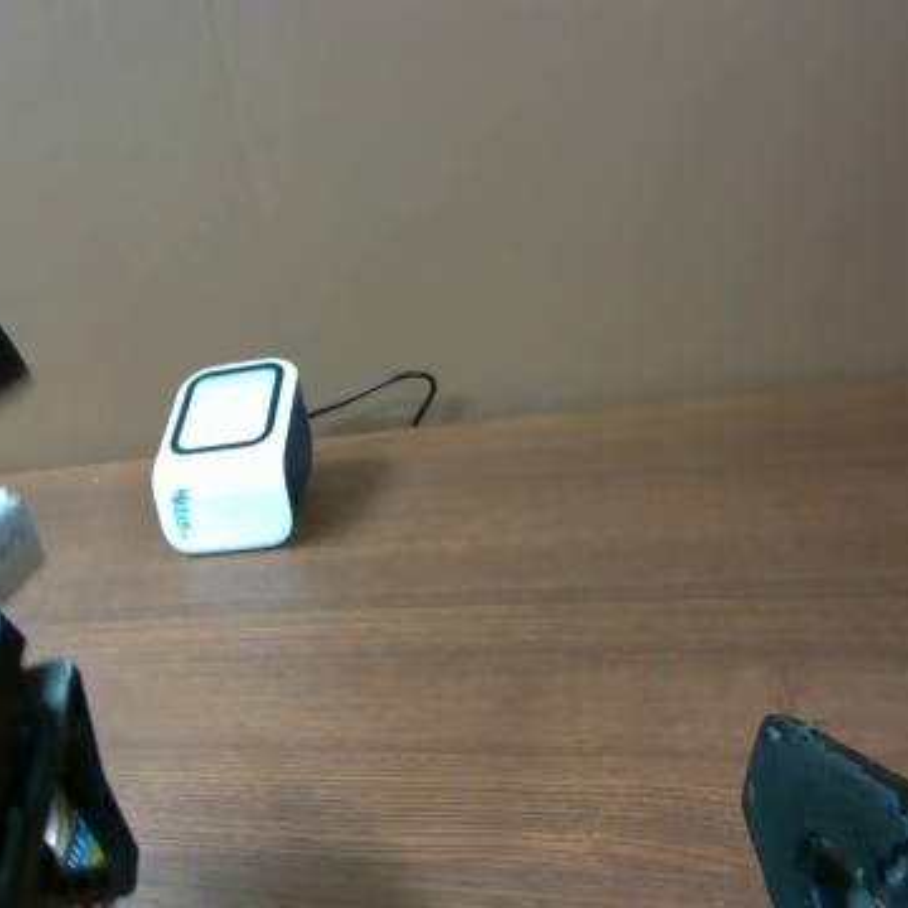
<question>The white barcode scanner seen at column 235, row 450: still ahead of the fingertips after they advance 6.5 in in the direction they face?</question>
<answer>yes</answer>
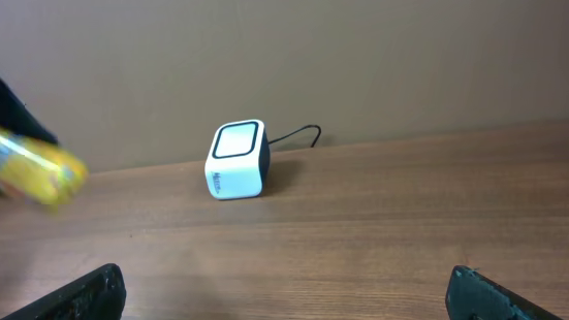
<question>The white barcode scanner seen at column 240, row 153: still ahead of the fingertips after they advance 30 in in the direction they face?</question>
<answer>no</answer>
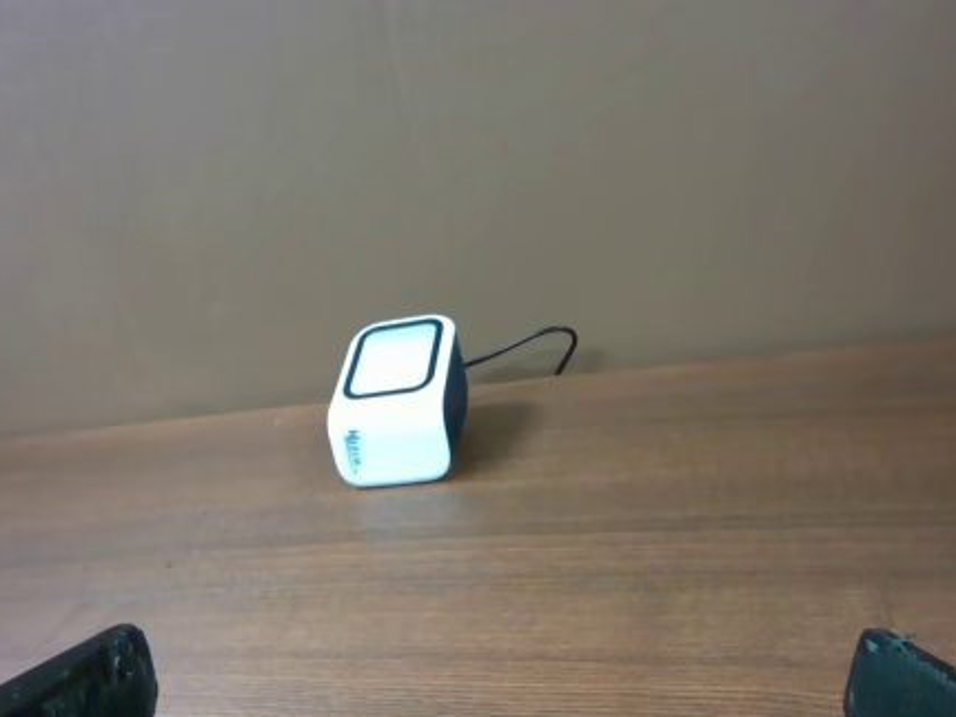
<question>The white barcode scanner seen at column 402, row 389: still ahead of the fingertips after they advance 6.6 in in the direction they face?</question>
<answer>yes</answer>
